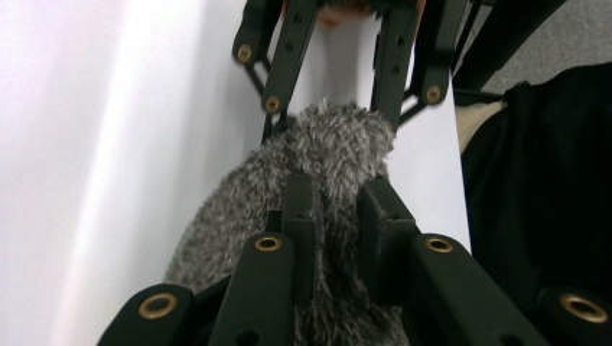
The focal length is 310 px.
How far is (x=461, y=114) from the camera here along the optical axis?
1.115 ft

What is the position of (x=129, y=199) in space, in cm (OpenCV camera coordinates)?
(-9.7, 1.4, 17.0)

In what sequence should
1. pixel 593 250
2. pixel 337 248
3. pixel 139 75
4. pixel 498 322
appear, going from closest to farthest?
pixel 498 322 → pixel 337 248 → pixel 139 75 → pixel 593 250

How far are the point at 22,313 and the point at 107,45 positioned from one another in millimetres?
153

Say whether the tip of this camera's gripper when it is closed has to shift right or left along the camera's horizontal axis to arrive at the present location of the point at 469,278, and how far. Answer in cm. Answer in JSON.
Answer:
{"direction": "right", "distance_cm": 2.2}

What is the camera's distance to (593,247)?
226 millimetres

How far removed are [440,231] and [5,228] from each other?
0.774 feet

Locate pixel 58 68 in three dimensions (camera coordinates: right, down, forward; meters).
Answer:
(-0.147, -0.062, 0.184)

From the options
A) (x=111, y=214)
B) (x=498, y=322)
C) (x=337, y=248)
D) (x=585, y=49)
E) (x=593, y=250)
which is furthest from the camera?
(x=585, y=49)

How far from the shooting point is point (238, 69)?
0.197 metres

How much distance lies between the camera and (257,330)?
0.048 m

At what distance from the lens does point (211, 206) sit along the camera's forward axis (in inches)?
4.28

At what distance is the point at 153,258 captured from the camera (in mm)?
164

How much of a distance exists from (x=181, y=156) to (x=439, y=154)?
15.7 centimetres

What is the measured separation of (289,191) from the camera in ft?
0.287

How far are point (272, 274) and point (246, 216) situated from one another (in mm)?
41

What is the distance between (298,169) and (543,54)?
1.352 metres

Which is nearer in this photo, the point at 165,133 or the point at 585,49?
the point at 165,133

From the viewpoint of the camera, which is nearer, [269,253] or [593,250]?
[269,253]

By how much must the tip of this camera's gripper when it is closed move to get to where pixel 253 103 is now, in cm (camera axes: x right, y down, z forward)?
(-4.2, -5.1, 7.9)

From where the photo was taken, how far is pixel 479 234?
26.4 centimetres

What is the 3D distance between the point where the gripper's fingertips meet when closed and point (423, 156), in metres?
0.107

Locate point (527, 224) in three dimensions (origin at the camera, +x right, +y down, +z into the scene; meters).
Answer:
(0.182, 0.042, 0.255)

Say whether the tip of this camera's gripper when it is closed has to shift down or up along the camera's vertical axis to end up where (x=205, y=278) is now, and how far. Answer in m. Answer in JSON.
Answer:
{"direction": "down", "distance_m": 0.025}

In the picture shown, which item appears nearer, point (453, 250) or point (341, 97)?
point (453, 250)

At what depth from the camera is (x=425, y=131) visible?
0.201m

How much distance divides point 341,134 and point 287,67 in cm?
4.8
